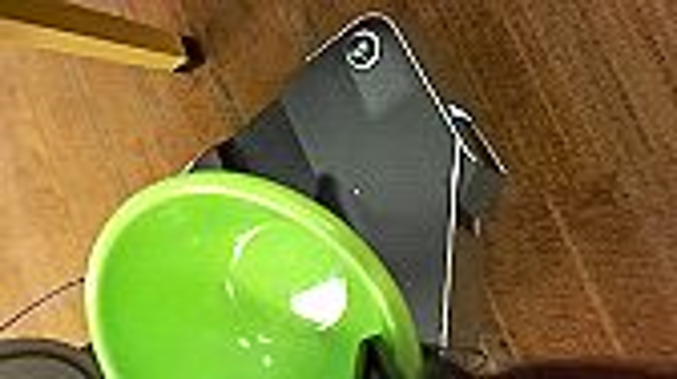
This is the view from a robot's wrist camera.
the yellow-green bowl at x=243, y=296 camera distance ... 0.171 metres
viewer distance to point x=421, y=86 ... 0.514 metres
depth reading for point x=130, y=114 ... 1.269 metres
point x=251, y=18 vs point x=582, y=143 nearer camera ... Point x=582, y=143
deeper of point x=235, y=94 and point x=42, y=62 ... Point x=42, y=62
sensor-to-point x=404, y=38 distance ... 0.527 metres
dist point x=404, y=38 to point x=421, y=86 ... 0.078 metres
